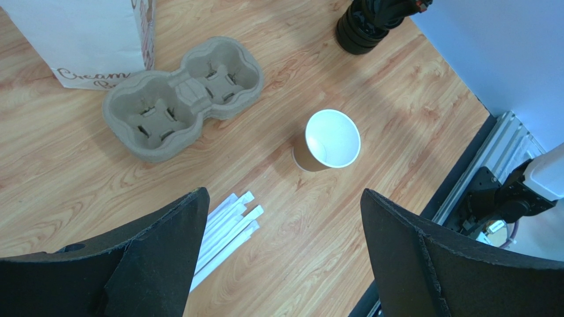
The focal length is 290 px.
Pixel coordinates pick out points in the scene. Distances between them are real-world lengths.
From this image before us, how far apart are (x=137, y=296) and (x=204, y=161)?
1.203ft

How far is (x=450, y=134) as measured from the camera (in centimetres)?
63.0

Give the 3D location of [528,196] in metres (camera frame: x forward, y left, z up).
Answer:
(0.461, -0.394, -0.057)

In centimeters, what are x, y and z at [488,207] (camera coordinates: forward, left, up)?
(53.5, -38.3, -8.7)

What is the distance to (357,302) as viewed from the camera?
0.459m

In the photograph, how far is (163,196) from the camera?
0.403 m

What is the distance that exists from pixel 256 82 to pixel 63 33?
0.751 feet

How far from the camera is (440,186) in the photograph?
1.914 ft

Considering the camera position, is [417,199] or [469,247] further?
[417,199]

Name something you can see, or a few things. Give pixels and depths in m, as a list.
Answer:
- tan paper cup (328, 140): 0.483 m
- cup carrier (182, 96): 0.378 m

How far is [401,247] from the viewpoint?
9.8 centimetres

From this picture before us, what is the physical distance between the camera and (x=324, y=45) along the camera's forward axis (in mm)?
572

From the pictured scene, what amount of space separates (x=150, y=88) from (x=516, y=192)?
59.1cm

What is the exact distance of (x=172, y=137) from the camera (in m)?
0.362

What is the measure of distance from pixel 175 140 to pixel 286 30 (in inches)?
12.89

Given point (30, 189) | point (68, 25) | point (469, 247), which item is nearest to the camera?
point (469, 247)

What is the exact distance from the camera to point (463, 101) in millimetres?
674

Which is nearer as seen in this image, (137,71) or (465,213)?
(137,71)
